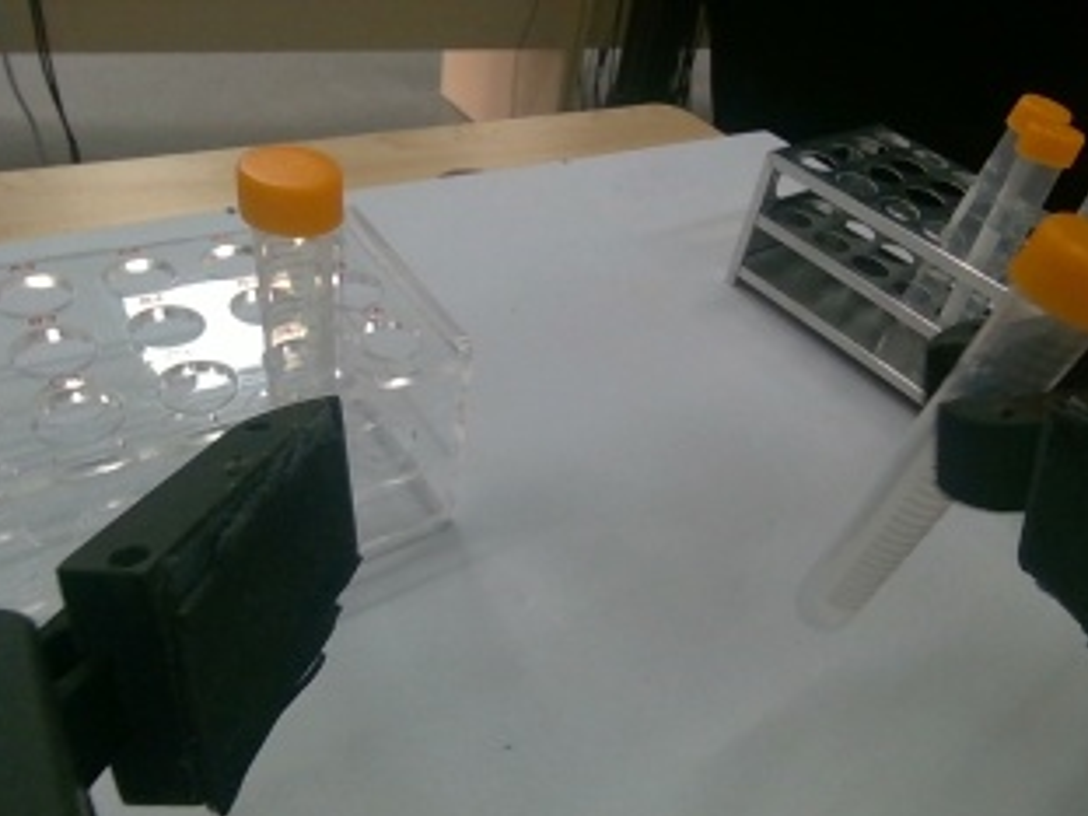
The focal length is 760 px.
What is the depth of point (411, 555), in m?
0.237
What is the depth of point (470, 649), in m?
0.218
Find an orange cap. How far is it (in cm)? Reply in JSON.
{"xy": [292, 201], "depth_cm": 15.2}
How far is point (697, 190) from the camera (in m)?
0.479
